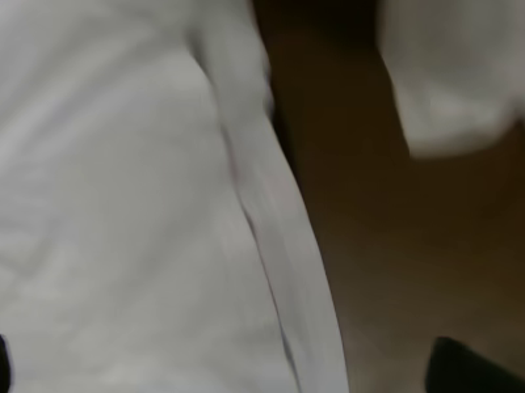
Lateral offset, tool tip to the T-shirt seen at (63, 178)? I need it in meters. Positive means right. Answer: -0.102
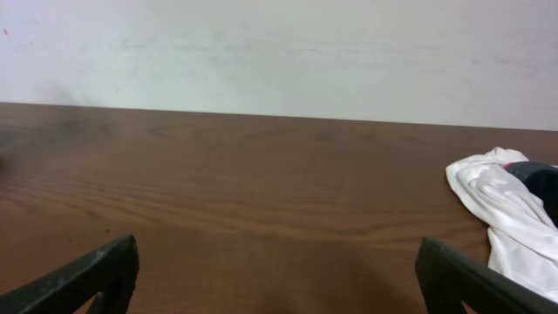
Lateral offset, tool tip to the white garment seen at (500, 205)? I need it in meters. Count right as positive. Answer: 0.259
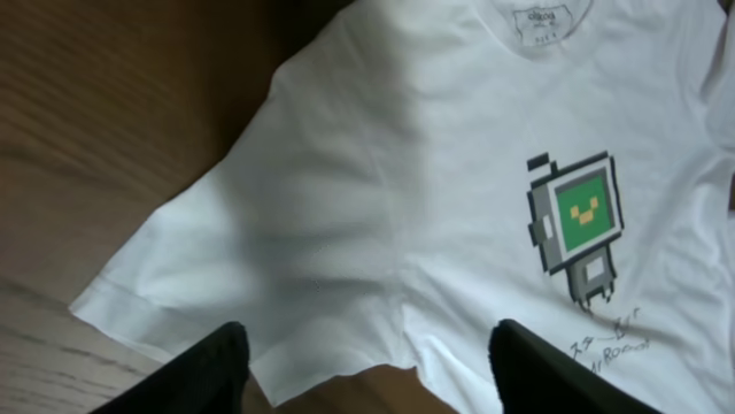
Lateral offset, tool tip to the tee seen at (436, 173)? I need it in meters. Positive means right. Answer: 0.048
